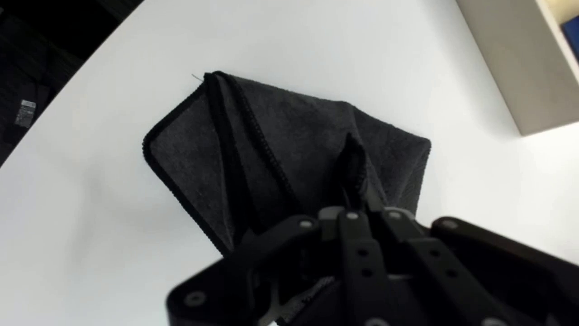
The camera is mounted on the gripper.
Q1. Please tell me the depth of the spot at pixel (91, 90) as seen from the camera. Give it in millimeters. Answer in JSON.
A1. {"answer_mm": 260}

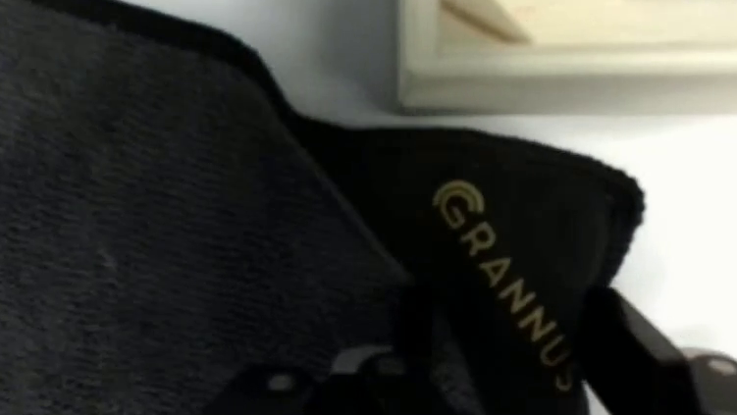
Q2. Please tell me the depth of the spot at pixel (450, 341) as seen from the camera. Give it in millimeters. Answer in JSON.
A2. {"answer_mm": 159}

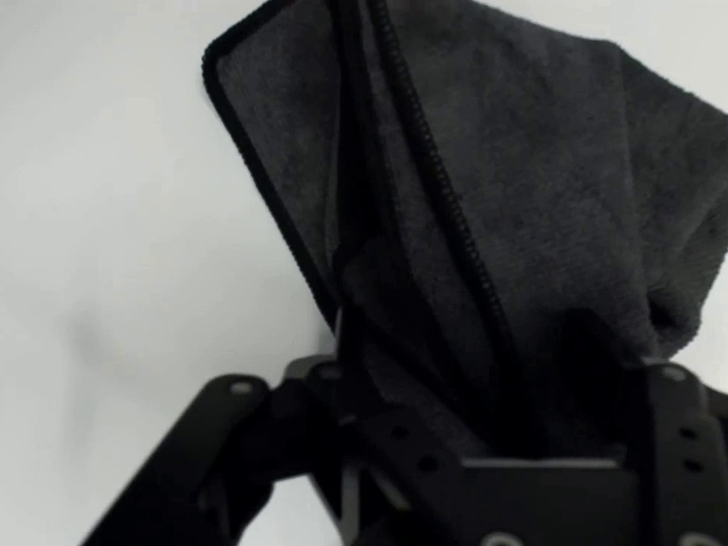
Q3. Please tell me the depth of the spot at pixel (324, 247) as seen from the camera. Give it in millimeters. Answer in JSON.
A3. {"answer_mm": 220}

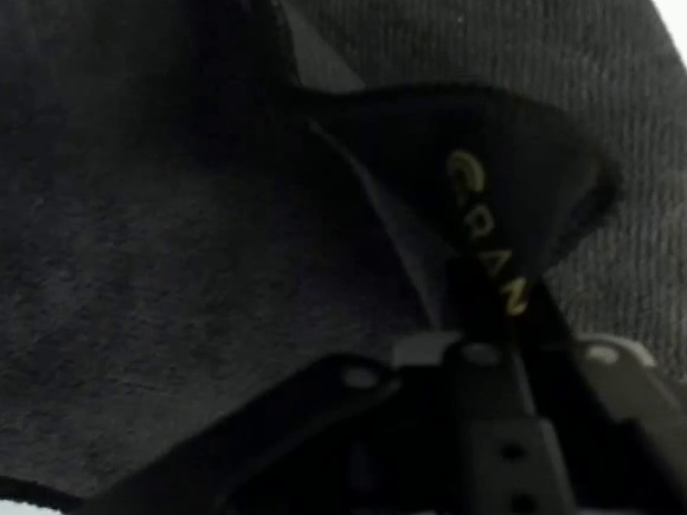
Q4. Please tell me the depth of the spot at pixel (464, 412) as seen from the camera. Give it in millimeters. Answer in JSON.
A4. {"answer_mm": 108}

